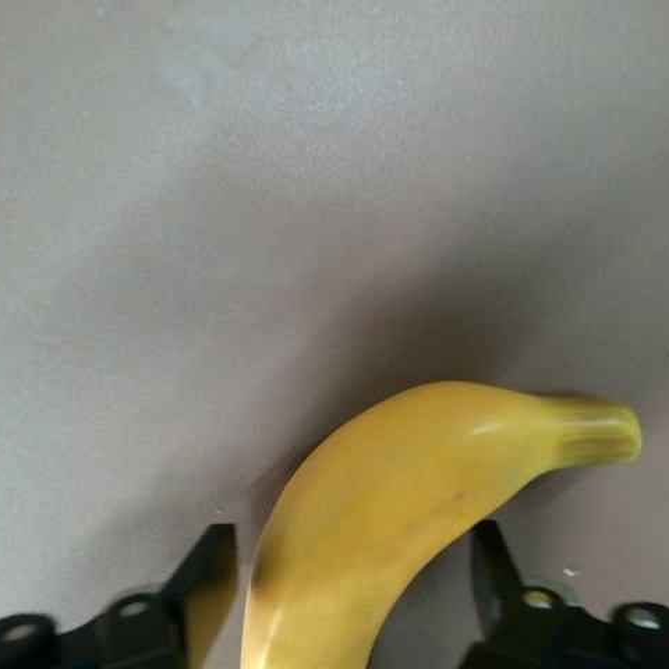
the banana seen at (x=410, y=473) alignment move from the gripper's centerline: 15 mm to the right, then 36 mm up
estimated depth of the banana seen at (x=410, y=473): 122 mm
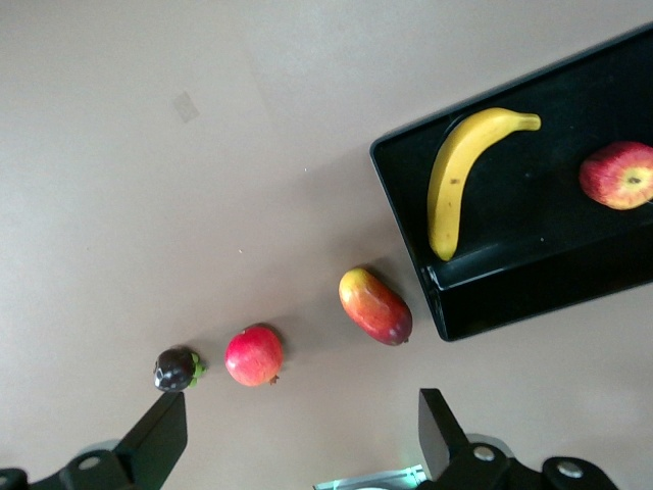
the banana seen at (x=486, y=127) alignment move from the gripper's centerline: 175 mm to the right, then 169 mm up
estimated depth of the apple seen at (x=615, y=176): 411 mm
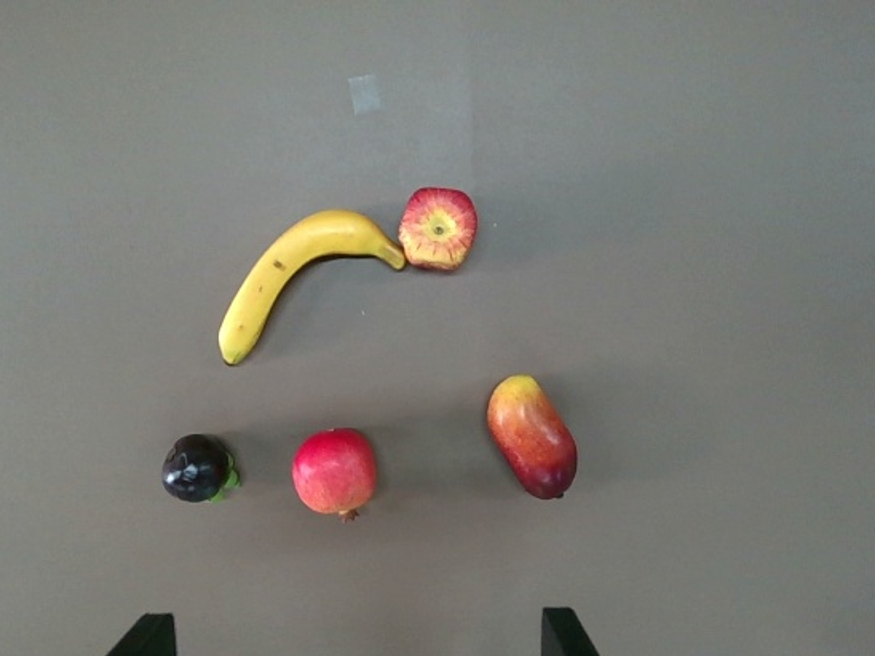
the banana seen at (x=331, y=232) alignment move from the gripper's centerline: 51 mm to the left, then 164 mm up
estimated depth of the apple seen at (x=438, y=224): 500 mm
